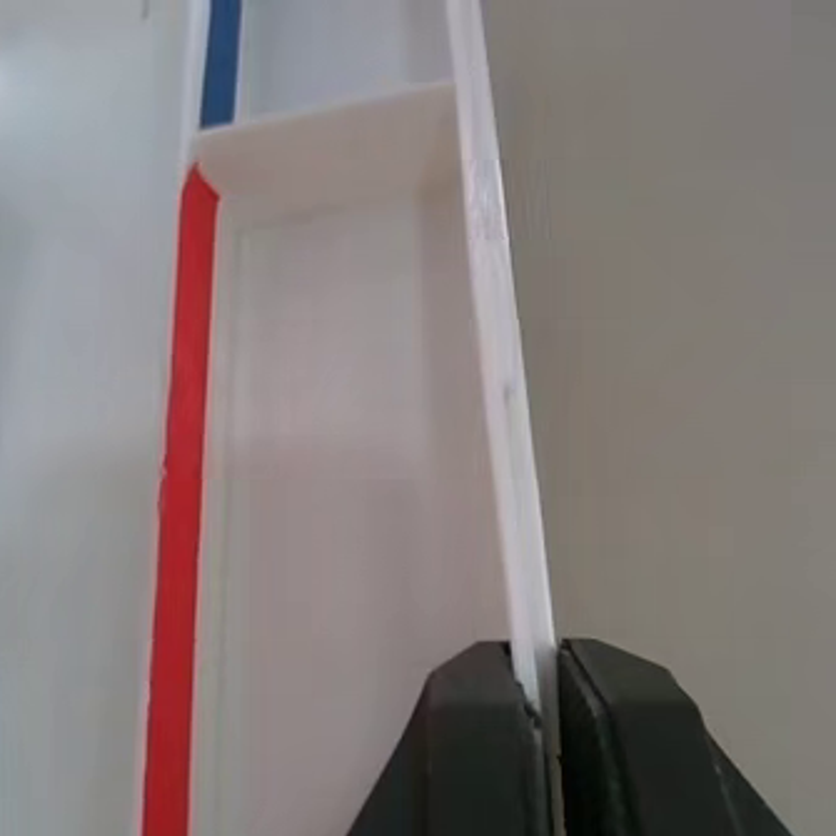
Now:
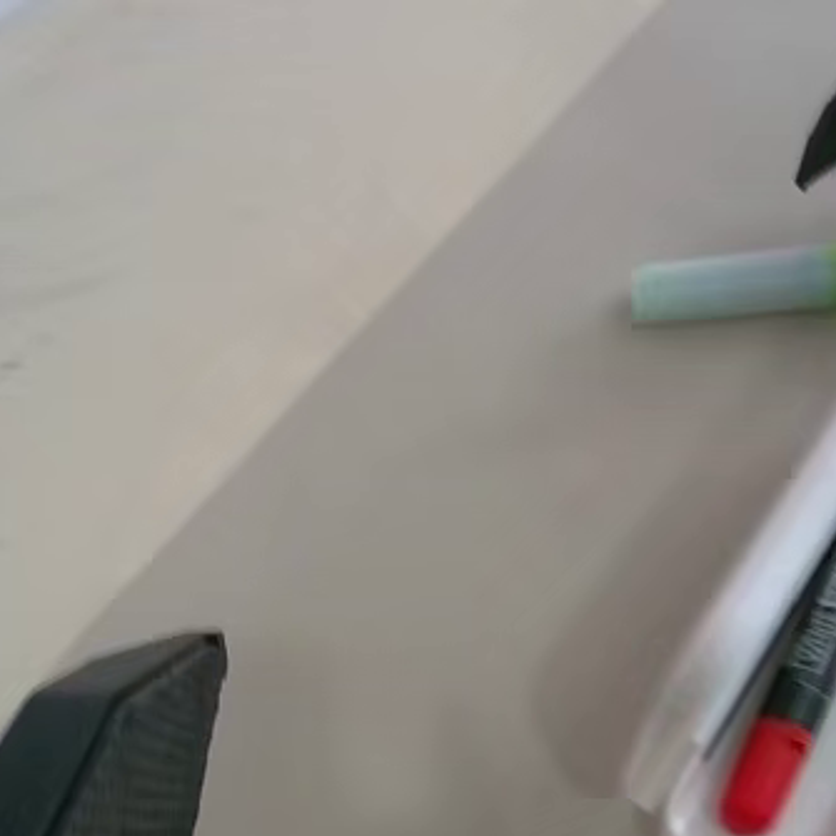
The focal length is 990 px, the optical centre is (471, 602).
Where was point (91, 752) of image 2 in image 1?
on the gripper
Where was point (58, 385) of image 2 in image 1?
out of view
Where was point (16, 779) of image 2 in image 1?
on the gripper
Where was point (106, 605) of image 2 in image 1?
out of view
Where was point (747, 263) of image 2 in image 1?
out of view
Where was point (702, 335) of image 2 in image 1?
out of view
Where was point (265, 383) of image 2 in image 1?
out of view
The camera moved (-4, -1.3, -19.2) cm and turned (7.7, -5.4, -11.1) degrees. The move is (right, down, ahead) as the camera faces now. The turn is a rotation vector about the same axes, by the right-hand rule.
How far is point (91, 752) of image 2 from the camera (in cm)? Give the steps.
Match in image 1: it moves with the camera, so can't triangulate
Depth ≈ 6.9 cm
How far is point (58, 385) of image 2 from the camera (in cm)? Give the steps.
Match in image 1: out of view, so can't triangulate
Depth ≈ 41.0 cm
